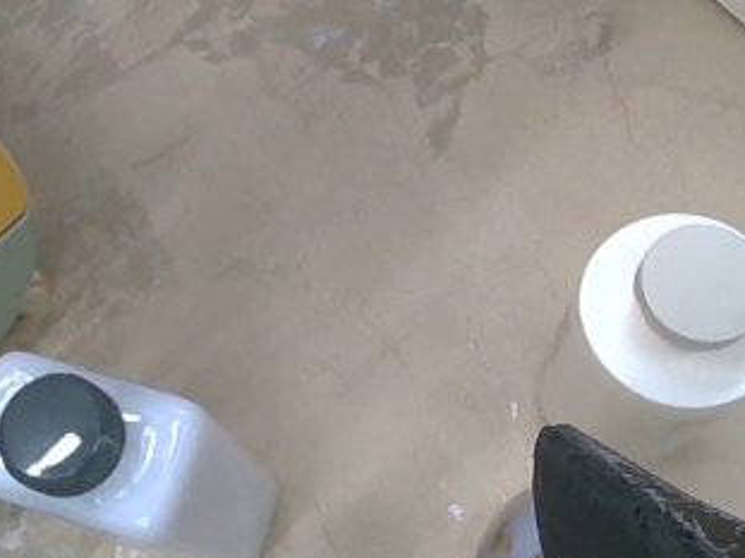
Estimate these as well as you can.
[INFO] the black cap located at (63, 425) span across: 34 mm.
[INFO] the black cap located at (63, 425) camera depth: 270 mm.
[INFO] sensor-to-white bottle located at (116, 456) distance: 277 mm.
